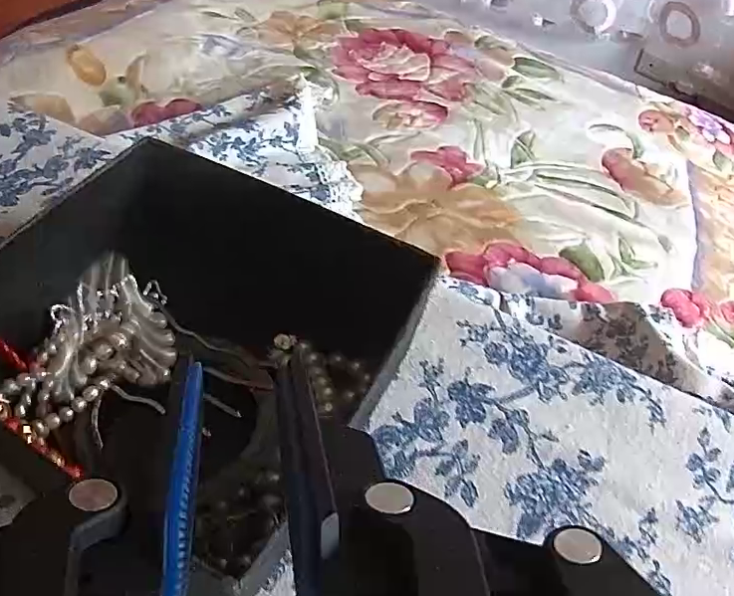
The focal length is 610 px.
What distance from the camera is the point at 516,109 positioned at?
3.285 ft

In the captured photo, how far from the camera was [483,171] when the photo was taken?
846 millimetres

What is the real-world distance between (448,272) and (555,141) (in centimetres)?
41.5

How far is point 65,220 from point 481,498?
18.1 cm

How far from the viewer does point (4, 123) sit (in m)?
0.308

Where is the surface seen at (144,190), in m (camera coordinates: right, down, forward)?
(-0.089, -0.043, 0.232)

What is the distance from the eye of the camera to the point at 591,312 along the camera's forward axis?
0.638 metres

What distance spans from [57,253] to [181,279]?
2.28 inches

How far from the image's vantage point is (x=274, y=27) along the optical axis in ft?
3.522

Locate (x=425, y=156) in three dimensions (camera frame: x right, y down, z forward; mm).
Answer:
(85, -193, 838)

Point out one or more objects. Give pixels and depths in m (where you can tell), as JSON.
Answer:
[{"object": "black open box", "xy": [244, 234], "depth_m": 0.228}, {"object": "pearl necklace", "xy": [84, 362]}]

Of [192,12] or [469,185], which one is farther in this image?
[192,12]

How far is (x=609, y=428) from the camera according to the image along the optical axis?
24.1 centimetres

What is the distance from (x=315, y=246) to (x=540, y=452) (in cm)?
11.8

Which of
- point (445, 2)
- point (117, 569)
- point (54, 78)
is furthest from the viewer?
point (445, 2)

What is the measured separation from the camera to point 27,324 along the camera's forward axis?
0.200 meters

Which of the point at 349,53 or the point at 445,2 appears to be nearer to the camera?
the point at 349,53

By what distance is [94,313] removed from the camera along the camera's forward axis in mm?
215
